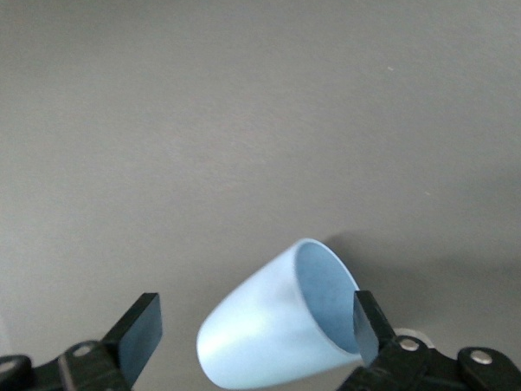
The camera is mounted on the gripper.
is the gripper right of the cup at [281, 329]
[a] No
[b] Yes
a
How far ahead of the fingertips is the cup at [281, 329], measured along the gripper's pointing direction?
1.9 centimetres
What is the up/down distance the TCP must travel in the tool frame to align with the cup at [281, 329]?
1.9 centimetres down
